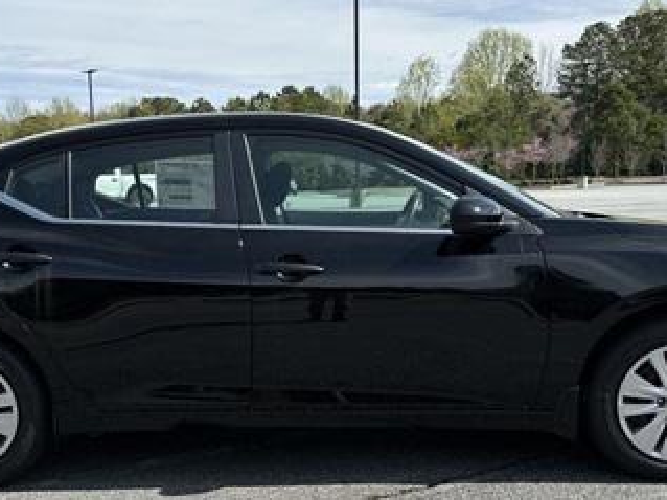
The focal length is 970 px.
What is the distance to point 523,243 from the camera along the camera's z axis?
425 centimetres

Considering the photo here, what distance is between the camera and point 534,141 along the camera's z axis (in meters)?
71.4

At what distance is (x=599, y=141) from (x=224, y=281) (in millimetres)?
69938

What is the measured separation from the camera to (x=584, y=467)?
4.49 meters

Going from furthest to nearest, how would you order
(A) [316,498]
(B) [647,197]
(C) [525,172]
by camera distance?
(C) [525,172], (B) [647,197], (A) [316,498]

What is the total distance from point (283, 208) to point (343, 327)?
0.59 meters

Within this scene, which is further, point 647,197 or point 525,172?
point 525,172

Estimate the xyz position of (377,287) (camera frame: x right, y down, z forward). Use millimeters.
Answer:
(186, 163, 4167)

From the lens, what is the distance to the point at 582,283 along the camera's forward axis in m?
4.23

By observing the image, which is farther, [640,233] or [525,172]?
[525,172]

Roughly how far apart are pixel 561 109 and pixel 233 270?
74.5 metres

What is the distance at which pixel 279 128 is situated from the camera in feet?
14.5

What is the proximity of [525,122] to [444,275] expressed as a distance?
68161 millimetres

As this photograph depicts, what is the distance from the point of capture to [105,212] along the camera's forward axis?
4317 millimetres

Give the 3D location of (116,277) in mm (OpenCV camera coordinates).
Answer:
(-939, 118, 4178)

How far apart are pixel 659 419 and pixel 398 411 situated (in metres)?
1.15

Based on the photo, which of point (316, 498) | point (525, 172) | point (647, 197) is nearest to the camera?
point (316, 498)

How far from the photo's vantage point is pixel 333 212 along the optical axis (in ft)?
14.2

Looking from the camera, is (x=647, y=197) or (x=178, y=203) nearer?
(x=178, y=203)

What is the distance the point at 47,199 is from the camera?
433 cm

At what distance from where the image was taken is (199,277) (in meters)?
4.17

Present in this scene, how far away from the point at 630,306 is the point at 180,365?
197 cm

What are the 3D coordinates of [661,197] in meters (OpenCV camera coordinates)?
(11.74, -1.84, 35.48)
